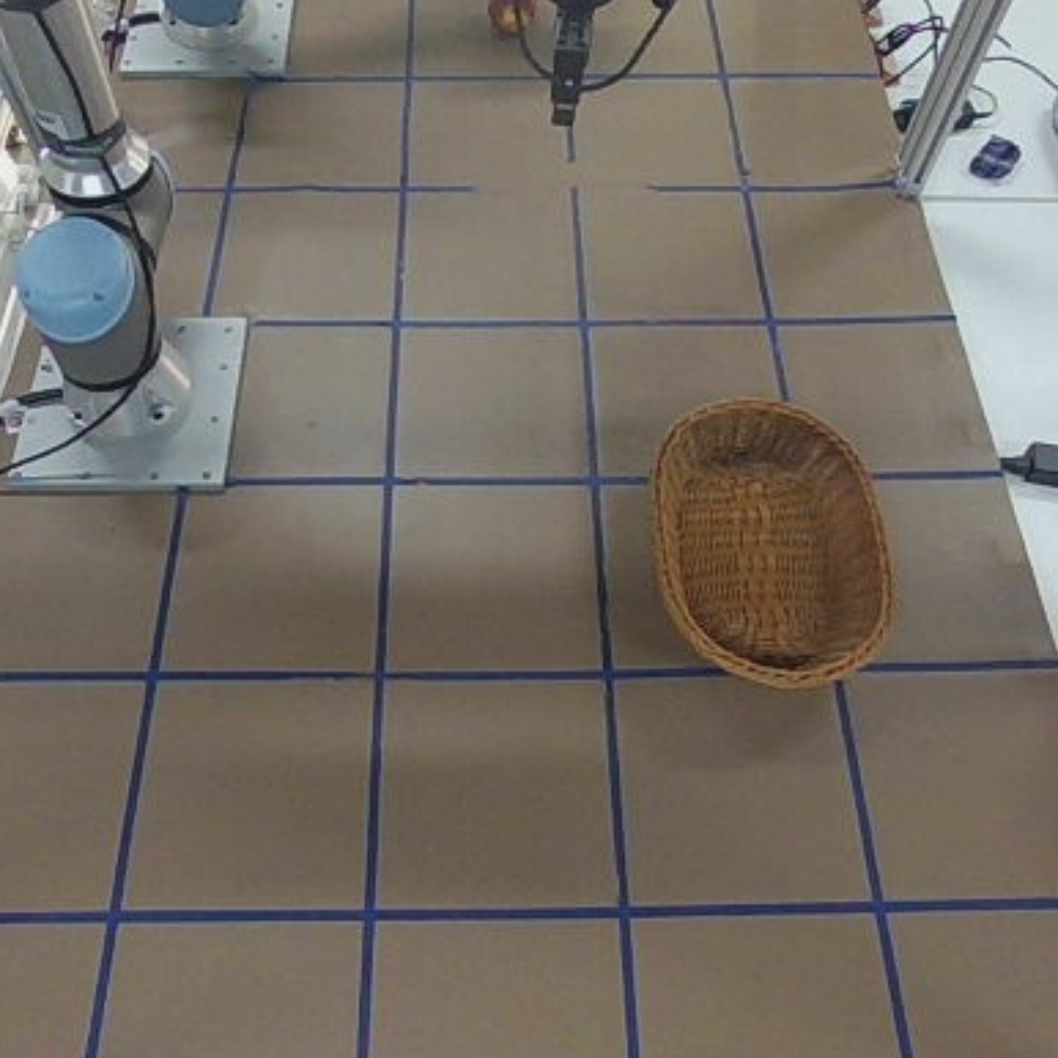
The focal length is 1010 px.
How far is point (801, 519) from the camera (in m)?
1.135
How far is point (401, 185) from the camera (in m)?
1.429
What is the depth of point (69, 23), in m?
0.920
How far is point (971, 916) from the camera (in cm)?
94.0
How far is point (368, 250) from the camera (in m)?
1.364
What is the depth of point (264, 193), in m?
1.414
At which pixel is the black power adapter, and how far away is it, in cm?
(1045, 459), 125.9 cm
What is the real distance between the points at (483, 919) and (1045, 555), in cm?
80.5
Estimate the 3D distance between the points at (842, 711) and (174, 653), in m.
0.707
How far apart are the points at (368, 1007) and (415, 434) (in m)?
0.629
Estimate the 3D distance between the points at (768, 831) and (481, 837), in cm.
28.1
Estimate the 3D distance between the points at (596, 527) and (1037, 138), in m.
1.048
